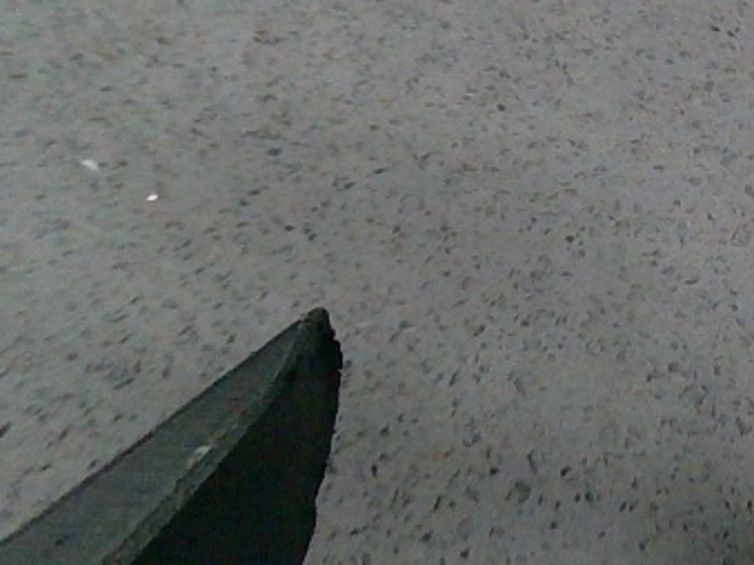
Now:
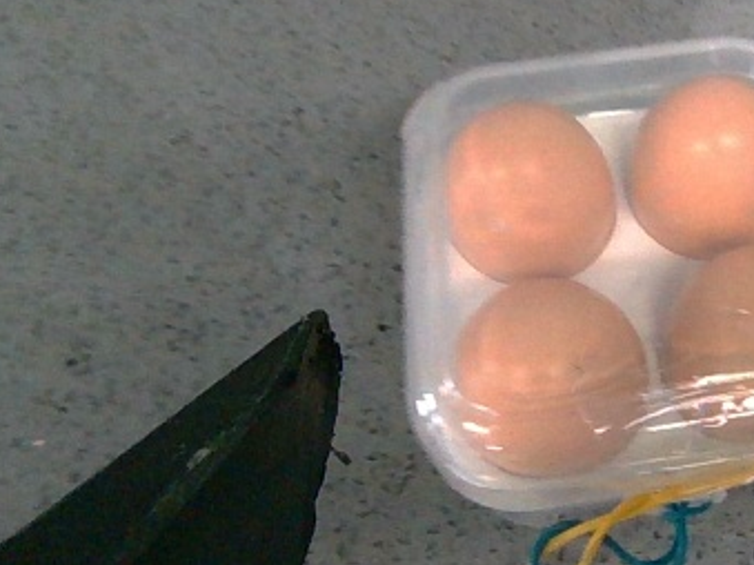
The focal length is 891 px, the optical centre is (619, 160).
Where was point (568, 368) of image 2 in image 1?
out of view
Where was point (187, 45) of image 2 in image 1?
out of view
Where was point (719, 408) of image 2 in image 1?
out of view
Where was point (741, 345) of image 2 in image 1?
out of view
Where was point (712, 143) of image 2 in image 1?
out of view
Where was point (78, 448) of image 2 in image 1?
out of view
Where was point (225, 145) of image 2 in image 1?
out of view
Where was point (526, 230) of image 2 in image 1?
out of view
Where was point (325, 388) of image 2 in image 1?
on the gripper
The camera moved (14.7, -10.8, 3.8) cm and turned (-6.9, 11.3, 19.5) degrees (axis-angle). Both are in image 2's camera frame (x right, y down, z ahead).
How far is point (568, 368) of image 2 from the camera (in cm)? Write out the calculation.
Match in image 1: out of view, so can't triangulate
Depth ≈ 17.1 cm
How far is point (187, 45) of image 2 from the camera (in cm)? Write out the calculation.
Match in image 1: out of view, so can't triangulate
Depth ≈ 29.1 cm
